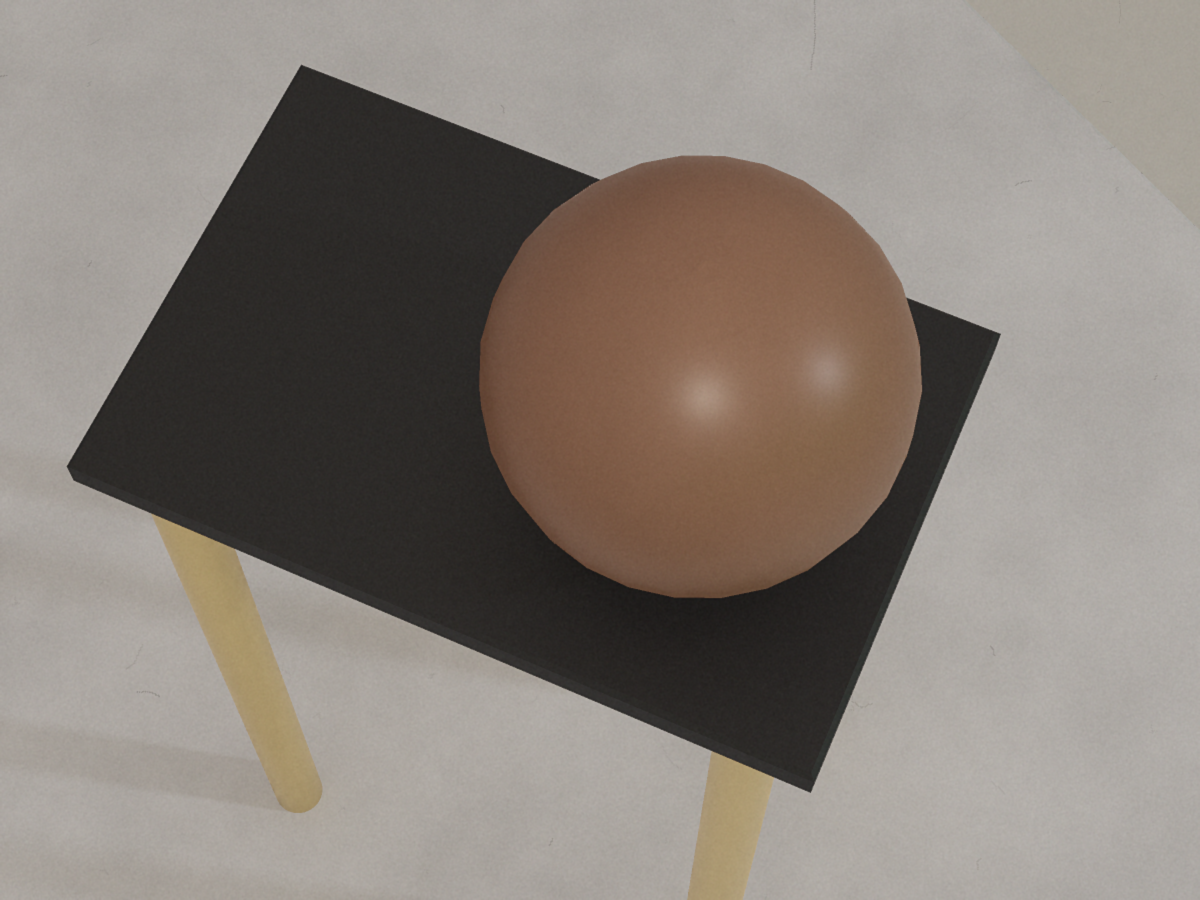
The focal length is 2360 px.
- closer to camera (point (703,884) vs point (559,541)): Point (559,541)
- proximity winner the ball at (700,376) vs point (399,312): The ball at (700,376)
- 3D distance between the ball at (700,376) and point (216,613): 6 inches
- point (216,613) observed depth: 17 inches
- point (399,312) distance from point (997,468): 10 inches
- estimated depth of point (997,468): 24 inches
- depth of point (531,463): 13 inches
